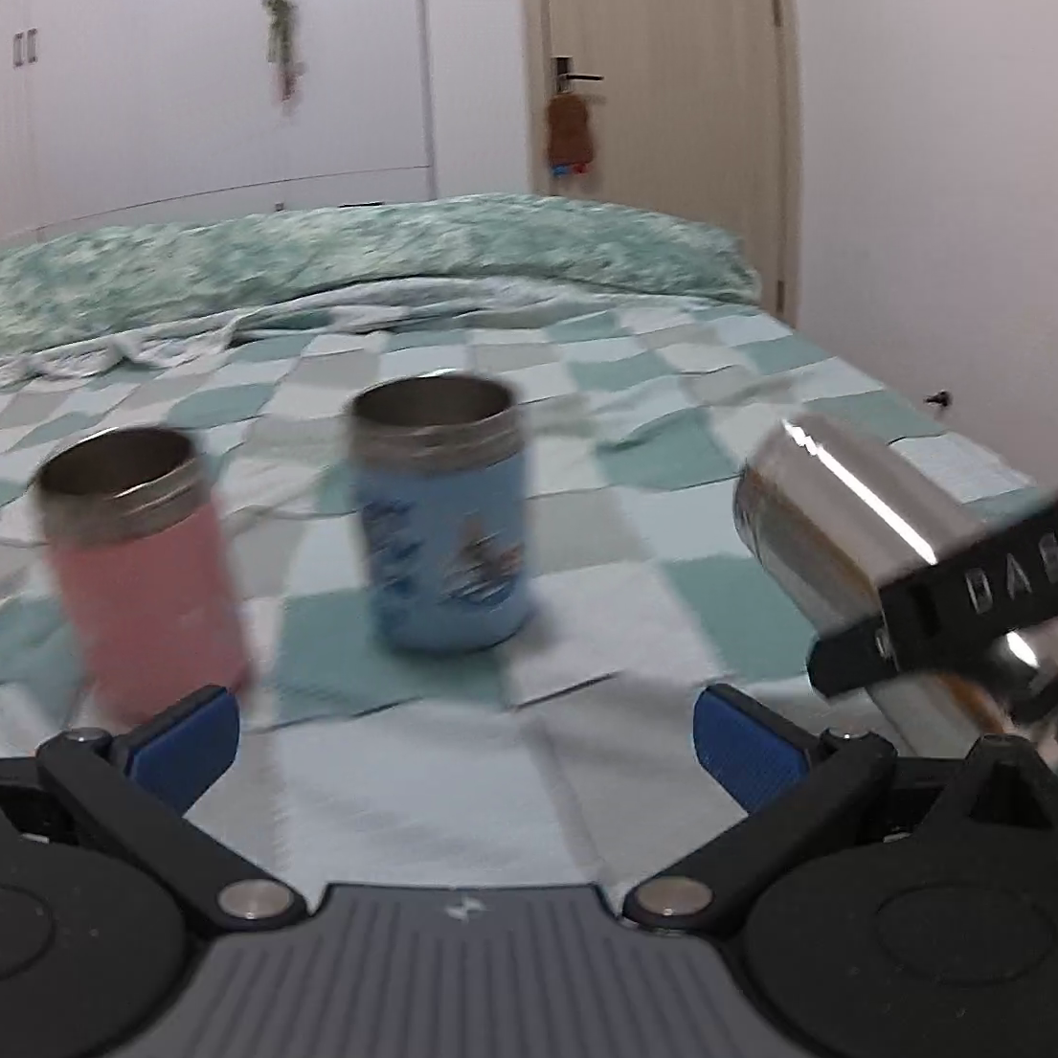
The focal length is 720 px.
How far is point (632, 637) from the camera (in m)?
0.325
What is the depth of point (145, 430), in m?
0.292
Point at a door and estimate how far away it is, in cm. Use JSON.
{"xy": [654, 68], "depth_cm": 188.9}
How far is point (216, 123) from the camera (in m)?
1.856
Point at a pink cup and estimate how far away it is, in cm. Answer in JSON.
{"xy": [142, 566], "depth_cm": 25.3}
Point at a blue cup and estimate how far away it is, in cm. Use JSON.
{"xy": [438, 518], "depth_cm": 28.9}
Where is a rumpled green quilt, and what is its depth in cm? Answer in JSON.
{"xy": [319, 279], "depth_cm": 96.0}
